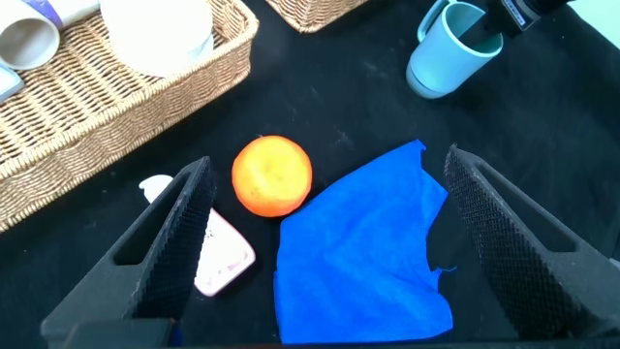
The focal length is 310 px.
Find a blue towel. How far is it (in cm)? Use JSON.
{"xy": [358, 296], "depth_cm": 26.8}
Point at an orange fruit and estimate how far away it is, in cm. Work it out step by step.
Position in the image: (272, 168)
Edge pixels: (271, 136), (271, 216)
Size in the image = 216 − 136 = 80 px
True size ≈ 7.2 cm
Distance = focal length × true size / size in the image = 310 × 7.2 / 80 = 27.9 cm
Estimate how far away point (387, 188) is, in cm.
31.9
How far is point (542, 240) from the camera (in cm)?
8.2
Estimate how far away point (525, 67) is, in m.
0.504
